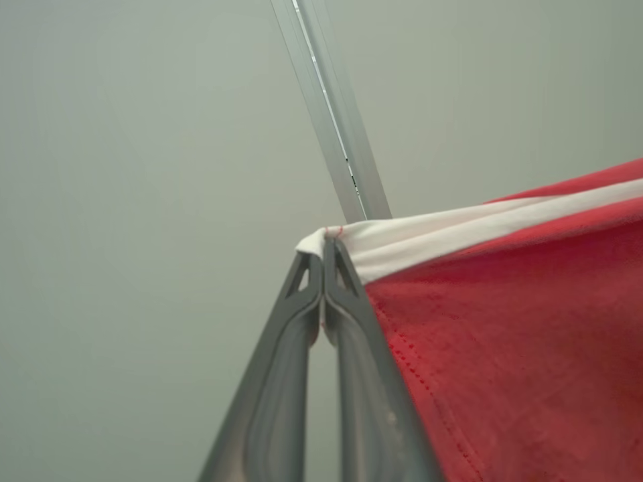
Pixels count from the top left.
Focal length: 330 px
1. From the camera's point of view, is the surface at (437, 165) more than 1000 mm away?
No
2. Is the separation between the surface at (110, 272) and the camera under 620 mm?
Yes
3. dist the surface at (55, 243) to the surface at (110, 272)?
78 mm
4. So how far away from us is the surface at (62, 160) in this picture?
401 mm
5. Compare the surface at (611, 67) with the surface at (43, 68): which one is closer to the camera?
The surface at (43, 68)
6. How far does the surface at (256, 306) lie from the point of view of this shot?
473 mm
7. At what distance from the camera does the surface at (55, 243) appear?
412 mm
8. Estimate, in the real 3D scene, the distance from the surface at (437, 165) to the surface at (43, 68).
544 mm
